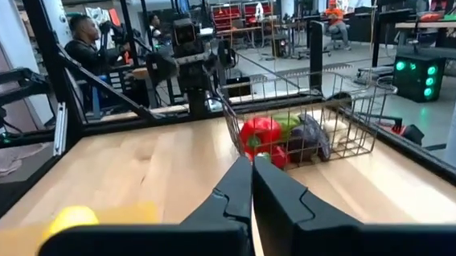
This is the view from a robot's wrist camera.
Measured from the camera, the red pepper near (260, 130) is 48.9 centimeters away.
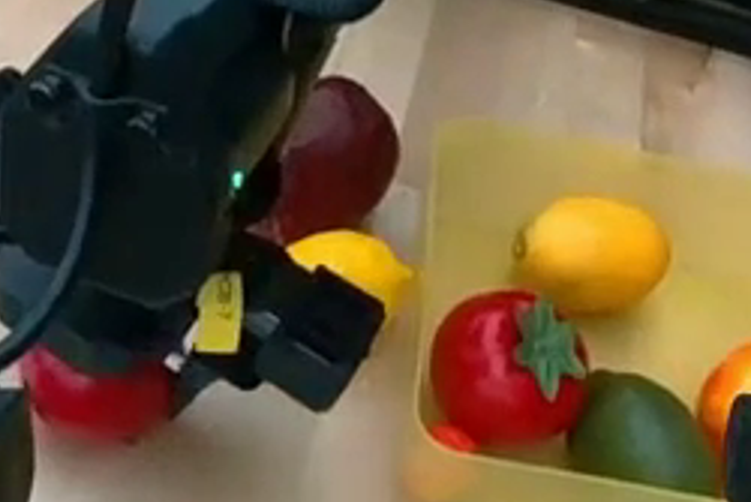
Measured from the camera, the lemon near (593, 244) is 45.8 centimeters away.
